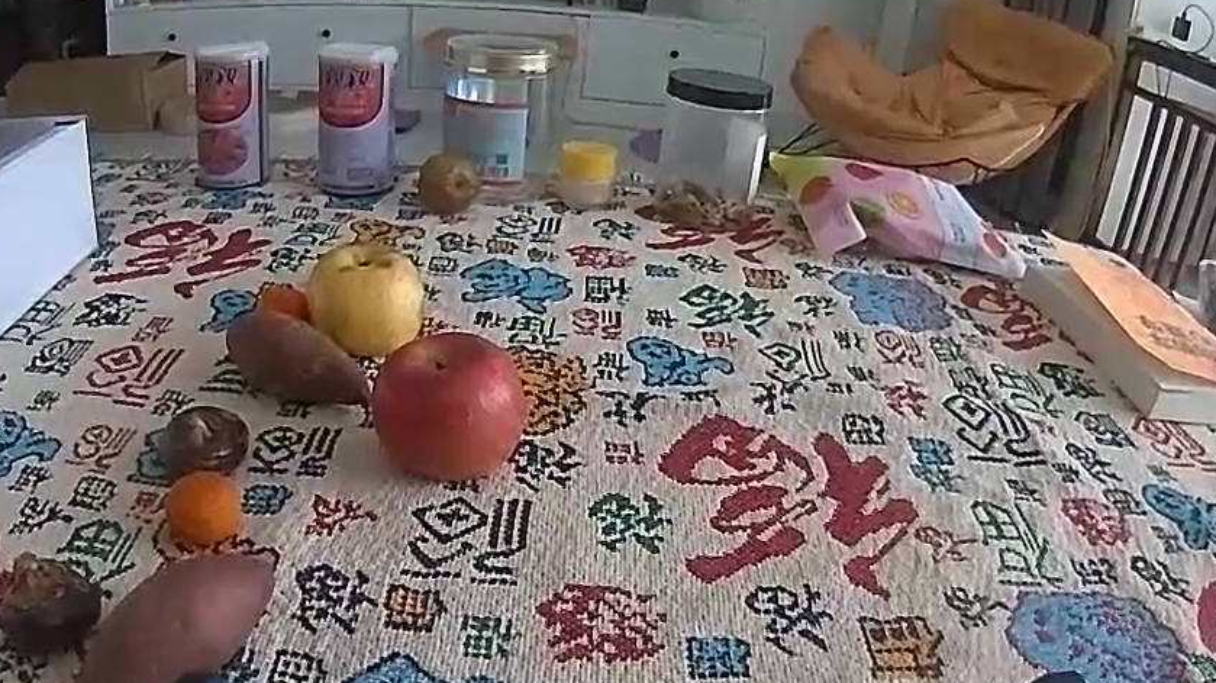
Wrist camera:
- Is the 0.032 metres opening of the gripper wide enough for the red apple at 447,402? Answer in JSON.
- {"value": false}
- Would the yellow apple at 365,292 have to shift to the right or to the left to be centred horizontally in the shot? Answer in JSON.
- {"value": "right"}
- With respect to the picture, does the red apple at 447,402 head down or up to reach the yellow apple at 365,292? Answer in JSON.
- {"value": "up"}
